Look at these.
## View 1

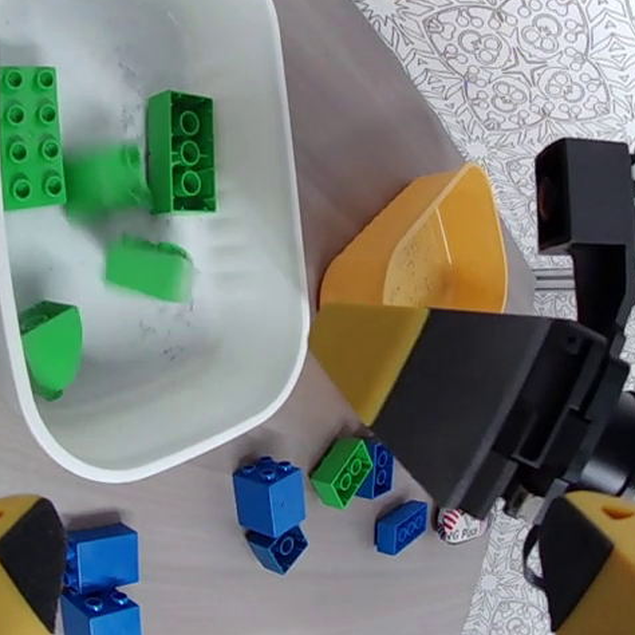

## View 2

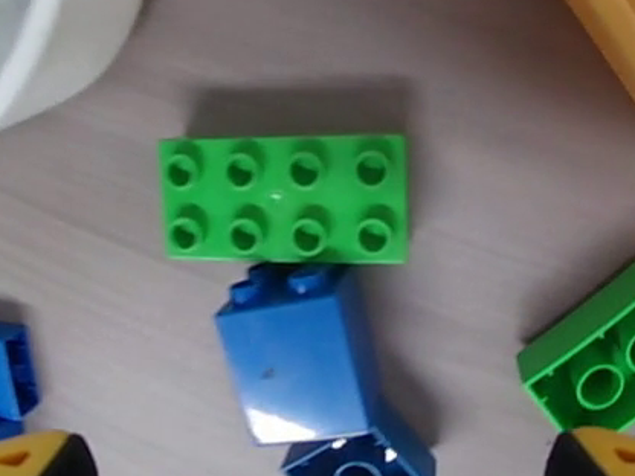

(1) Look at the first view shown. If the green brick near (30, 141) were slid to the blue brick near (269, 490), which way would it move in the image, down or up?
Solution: Down
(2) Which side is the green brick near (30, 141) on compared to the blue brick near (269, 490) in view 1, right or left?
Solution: Left
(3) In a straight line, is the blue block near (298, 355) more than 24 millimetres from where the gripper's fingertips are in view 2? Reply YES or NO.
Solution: YES
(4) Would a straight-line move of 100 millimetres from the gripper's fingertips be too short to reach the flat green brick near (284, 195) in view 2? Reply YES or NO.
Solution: NO
